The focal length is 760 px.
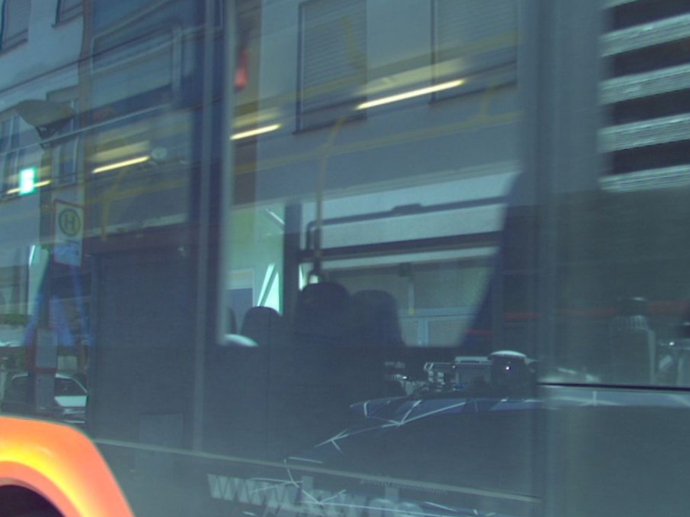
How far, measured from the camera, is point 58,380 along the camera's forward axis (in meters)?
6.13

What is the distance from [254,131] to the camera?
188cm

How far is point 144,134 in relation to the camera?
2.13 metres

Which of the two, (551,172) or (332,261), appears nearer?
(551,172)

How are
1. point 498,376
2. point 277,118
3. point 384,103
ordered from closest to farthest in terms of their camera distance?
point 384,103, point 277,118, point 498,376

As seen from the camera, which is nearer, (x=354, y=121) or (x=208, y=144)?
(x=354, y=121)

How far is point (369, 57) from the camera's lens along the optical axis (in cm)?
159

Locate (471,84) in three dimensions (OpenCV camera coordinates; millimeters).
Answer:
(243, -331, 1595)

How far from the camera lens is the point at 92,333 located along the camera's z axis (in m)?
2.47

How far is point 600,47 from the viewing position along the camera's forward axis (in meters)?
1.47

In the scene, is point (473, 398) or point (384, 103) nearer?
point (384, 103)

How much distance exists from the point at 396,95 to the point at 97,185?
3.43ft

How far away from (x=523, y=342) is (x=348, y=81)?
63 centimetres

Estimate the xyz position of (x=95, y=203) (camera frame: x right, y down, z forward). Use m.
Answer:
(-0.83, -0.18, 2.50)

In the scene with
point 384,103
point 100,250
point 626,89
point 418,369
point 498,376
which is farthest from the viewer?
point 498,376

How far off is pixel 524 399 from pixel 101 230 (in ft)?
8.26

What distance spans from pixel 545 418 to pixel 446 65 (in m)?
2.58

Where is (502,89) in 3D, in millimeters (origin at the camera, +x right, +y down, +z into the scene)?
(297, -312, 1558)

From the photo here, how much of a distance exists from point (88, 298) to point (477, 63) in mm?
1464

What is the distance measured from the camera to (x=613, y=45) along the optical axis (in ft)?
5.00

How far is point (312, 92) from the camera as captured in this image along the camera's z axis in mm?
1773

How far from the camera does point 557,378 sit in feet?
12.5

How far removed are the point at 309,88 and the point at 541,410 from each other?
2623 mm
